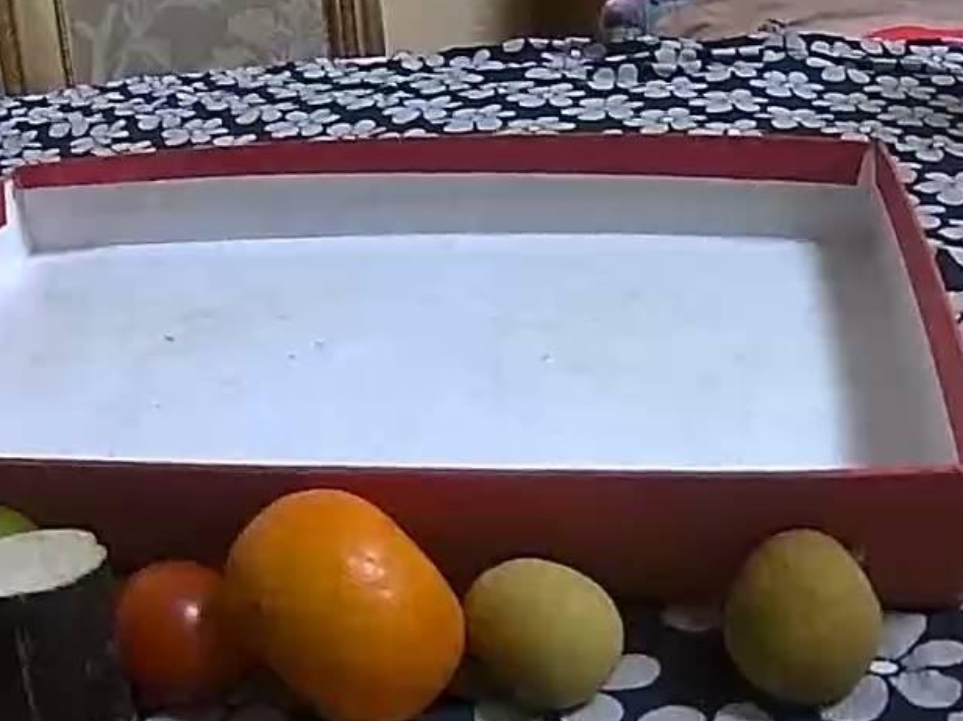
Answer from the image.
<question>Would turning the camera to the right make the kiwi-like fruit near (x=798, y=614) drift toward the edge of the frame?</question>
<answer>no</answer>
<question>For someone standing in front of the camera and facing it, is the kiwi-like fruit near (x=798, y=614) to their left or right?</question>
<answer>left</answer>
